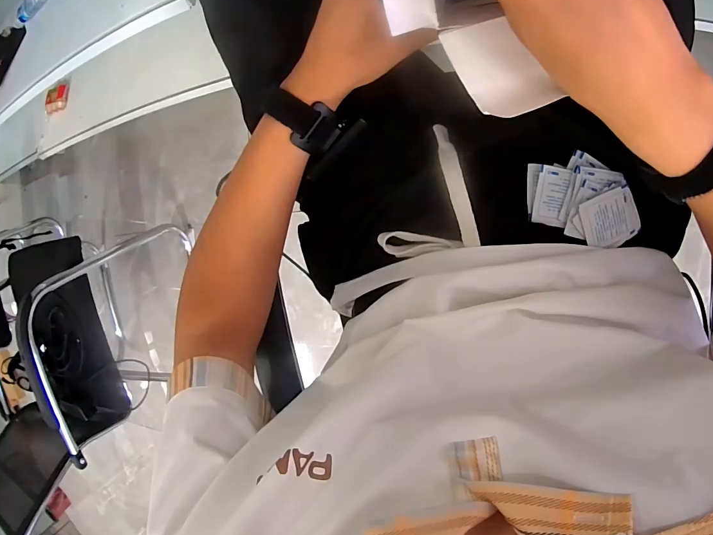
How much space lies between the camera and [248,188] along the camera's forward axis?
27.4 cm

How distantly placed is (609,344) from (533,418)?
8.9 cm

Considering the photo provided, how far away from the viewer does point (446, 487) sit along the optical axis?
0.188m

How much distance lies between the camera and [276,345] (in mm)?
374

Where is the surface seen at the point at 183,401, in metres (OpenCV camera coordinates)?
(-0.132, 0.100, 0.264)

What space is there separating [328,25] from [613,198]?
258 millimetres

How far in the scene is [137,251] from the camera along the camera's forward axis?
1.298 meters

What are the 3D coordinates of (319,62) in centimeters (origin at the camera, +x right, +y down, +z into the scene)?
(-3.0, -13.6, 24.2)

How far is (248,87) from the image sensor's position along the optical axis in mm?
359

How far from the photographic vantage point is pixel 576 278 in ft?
0.904

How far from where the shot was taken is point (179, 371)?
28.7cm

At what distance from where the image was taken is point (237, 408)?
0.268 metres

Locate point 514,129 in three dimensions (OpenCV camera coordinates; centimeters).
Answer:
(12.5, -11.2, 28.9)

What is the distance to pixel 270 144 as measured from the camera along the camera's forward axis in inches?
10.48
